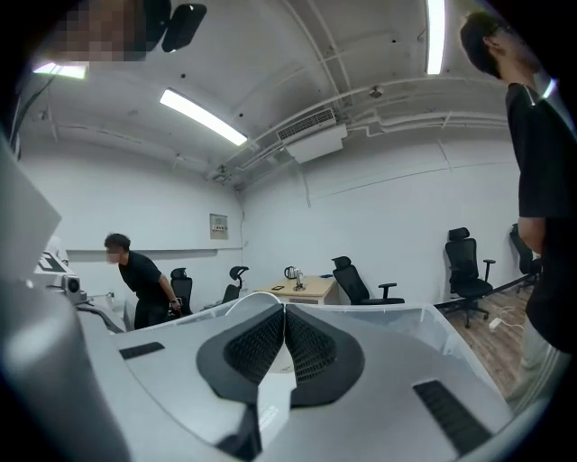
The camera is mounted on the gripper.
The actual distance between the spot at (358, 189) and the spot at (161, 270) is close to 3.56 m.
In camera coordinates, the spot at (161, 270) has a depth of 1.75 m.
The estimated depth of the spot at (297, 238) from the camera is 2.60 m.
Between the spot at (358, 189) and the spot at (407, 265), the one lying at greater depth is the spot at (358, 189).
The spot at (339, 228) appears at a camera distance of 2.24 m.
From the lens, the spot at (352, 252) is about 2.11 m away.
